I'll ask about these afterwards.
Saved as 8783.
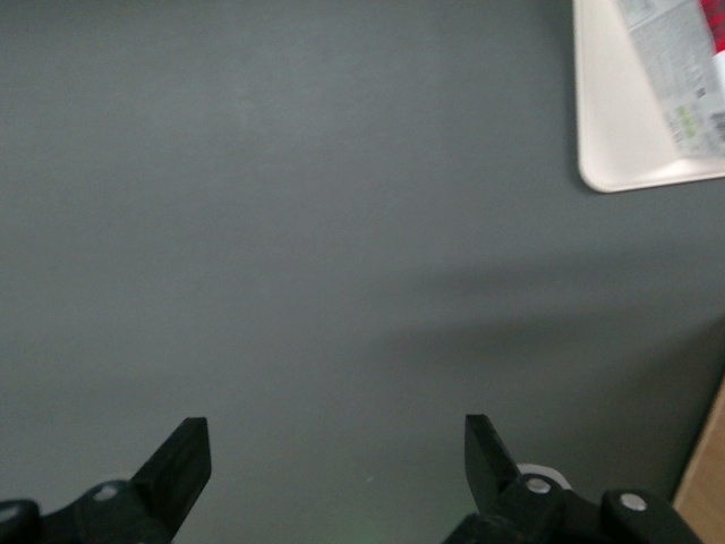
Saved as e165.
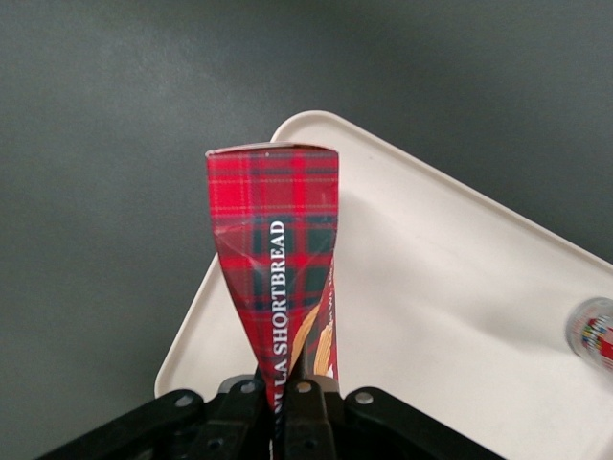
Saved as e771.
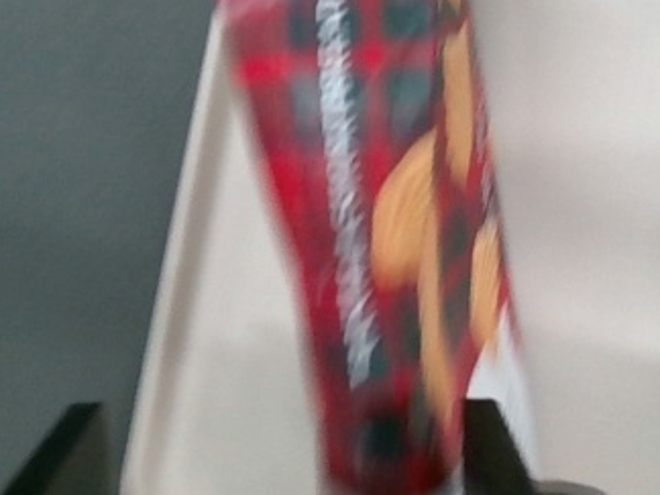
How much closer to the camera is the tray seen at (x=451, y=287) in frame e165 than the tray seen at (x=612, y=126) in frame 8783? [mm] 175 mm.
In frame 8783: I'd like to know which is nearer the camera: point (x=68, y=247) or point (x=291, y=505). Point (x=68, y=247).
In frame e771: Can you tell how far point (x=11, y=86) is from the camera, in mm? About 246 mm.
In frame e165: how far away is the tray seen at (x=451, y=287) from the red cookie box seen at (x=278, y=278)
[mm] About 202 mm.
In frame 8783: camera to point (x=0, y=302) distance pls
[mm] About 546 mm.
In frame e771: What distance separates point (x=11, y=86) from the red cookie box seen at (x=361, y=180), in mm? About 144 mm.
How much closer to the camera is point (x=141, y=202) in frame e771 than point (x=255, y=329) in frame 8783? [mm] 288 mm.
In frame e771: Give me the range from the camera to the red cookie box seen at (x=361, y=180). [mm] About 157 mm.
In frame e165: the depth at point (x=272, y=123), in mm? About 267 mm.
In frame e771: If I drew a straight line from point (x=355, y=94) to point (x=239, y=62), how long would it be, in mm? About 25 mm.
